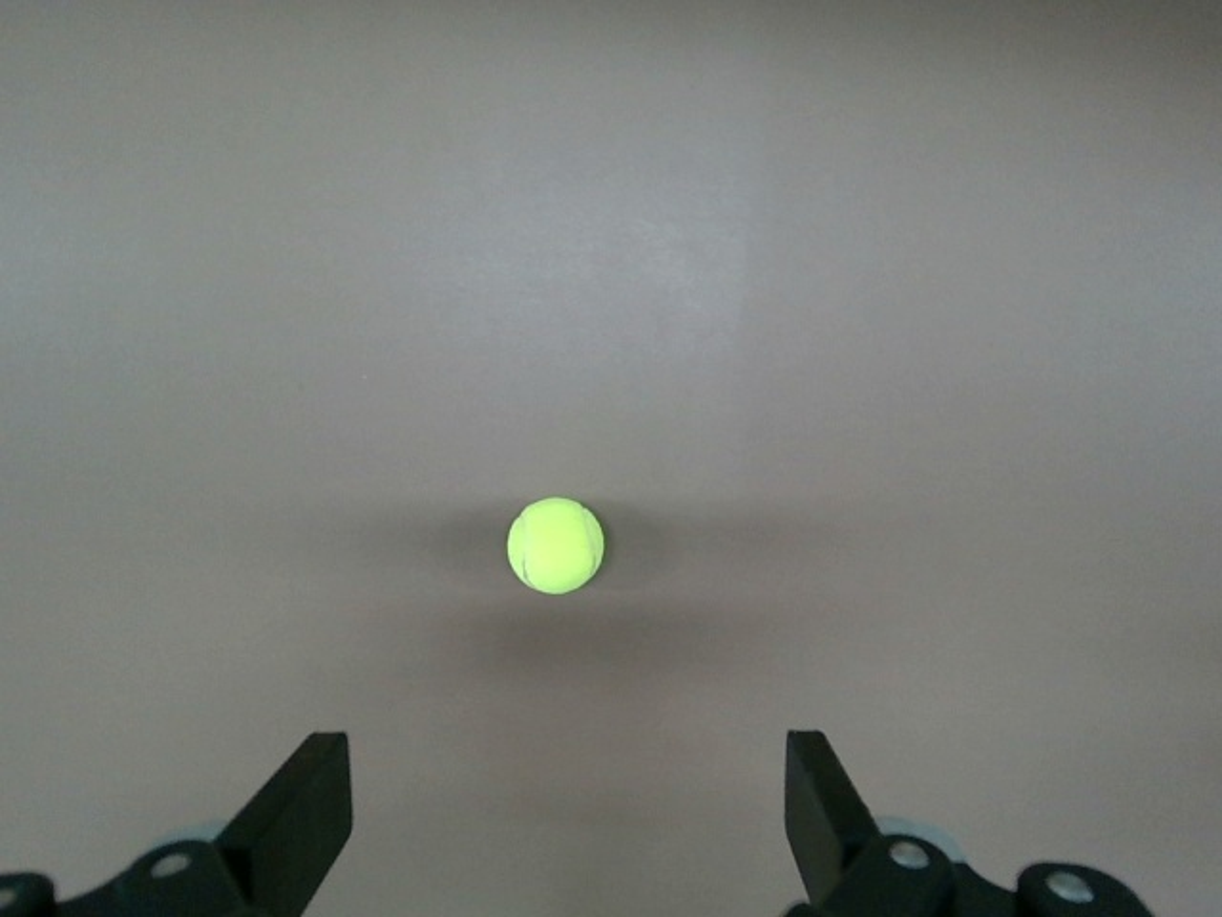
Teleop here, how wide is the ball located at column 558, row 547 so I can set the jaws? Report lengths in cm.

6.5 cm

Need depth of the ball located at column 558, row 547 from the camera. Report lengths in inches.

18.7 in

